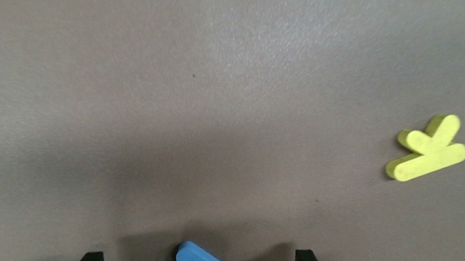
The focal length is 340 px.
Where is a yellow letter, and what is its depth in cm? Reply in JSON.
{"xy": [429, 150], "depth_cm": 14.7}
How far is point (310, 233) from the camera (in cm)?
15.8
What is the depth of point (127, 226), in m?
0.16
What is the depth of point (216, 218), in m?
0.16
